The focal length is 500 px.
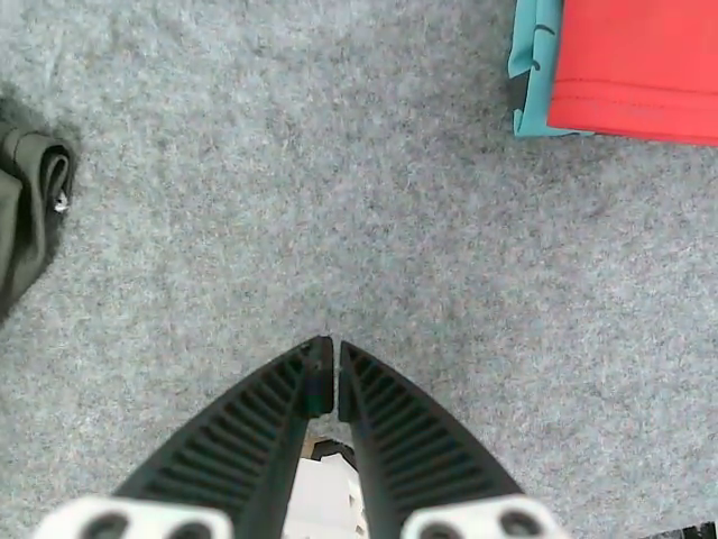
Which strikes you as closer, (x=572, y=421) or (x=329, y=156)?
(x=329, y=156)

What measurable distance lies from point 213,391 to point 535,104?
0.193 meters

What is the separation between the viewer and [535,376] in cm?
24.7

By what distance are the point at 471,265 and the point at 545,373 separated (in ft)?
0.215

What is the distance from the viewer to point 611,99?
18.4cm

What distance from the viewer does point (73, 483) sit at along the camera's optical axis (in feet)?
0.806

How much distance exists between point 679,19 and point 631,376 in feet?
0.522

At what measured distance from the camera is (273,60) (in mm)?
219

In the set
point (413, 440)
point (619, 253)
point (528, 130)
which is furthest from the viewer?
point (619, 253)

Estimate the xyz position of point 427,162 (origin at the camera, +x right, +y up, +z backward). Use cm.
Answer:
(2.6, 4.9, -22.9)

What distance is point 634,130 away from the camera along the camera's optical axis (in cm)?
18.7

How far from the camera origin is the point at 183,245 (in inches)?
9.05

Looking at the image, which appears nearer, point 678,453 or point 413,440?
point 413,440

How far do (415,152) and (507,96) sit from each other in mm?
47

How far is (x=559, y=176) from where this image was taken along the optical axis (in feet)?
0.764

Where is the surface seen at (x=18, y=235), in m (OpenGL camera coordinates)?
(-0.155, 0.015, -0.224)

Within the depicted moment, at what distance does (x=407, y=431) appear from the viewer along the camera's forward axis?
0.324 feet

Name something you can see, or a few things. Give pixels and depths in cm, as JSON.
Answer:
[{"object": "teal shirt", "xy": [533, 66], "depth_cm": 20.8}, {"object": "red shirt", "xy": [641, 57], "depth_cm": 18.1}]
